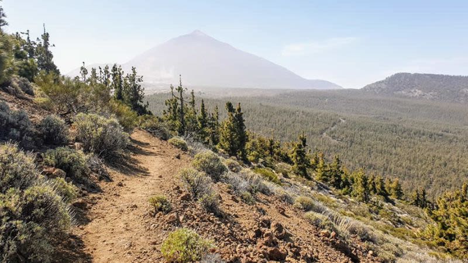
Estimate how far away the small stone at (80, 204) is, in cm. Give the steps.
Edge pixels: (72, 202), (86, 206)
Physical size: about 33.0 cm
Size in the image = sqrt((86 - 72)^2 + (206 - 202)^2) = 15 px
Focal length: about 250 px
Distance = focal length * physical size / size in the image = 250 * 33.0 / 15 = 550.0 cm
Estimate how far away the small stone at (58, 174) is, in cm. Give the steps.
Edge pixels: (52, 172), (66, 174)
Physical size: about 33.8 cm
Size in the image = sqrt((66 - 52)^2 + (174 - 172)^2) = 14 px
Distance = focal length * physical size / size in the image = 250 * 33.8 / 14 = 603.6 cm
